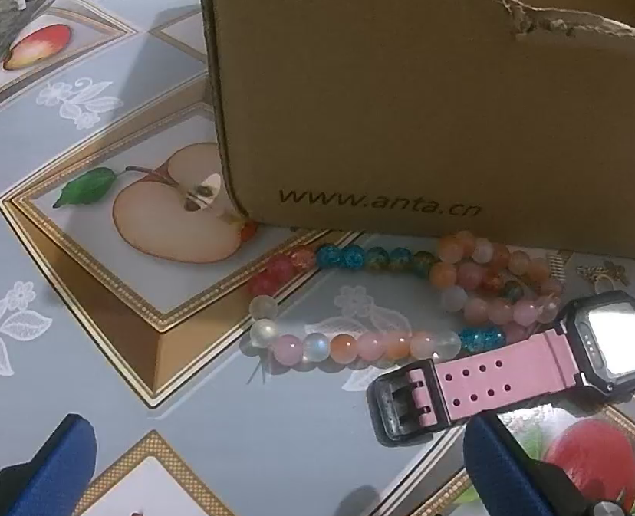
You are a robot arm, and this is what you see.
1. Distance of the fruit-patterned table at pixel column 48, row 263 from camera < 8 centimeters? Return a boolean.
false
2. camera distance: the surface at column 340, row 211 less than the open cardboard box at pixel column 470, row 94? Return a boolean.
false
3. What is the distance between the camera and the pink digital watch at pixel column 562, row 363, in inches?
6.0 inches
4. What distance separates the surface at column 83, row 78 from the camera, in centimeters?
24.1 centimeters
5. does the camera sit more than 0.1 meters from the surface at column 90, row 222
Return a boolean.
true
